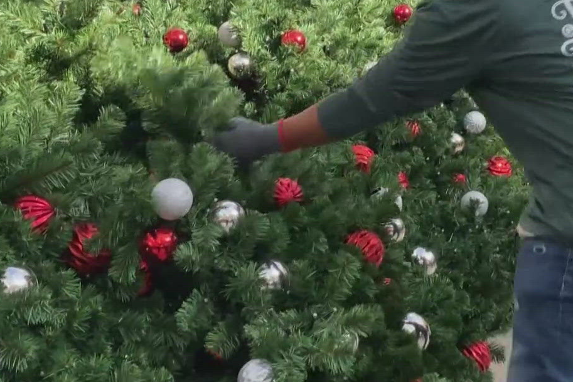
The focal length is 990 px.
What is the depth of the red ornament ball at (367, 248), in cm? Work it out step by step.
Endpoints: (349, 233), (382, 262)
Physical size ≈ 9.4 cm
Size in the image = √((382 - 349)² + (262 - 233)²) = 44 px
Depth = focal length · physical size / size in the image = 990 · 9.4 / 44 = 211.5 cm
